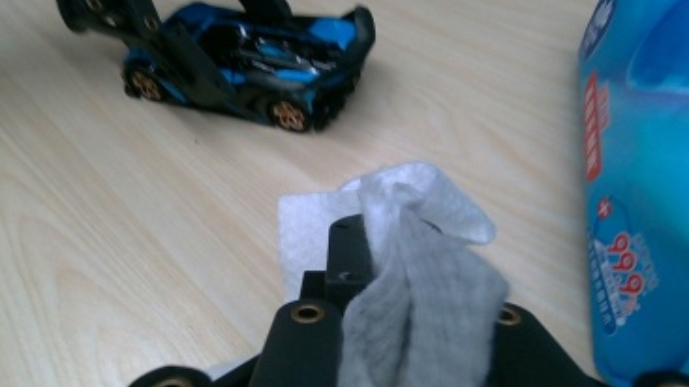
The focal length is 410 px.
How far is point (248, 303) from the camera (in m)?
0.156
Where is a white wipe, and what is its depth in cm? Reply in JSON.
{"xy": [417, 320], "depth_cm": 7.7}
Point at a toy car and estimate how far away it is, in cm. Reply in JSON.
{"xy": [258, 62], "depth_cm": 20.7}
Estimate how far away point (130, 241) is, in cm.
17.8
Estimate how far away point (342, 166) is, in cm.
19.5
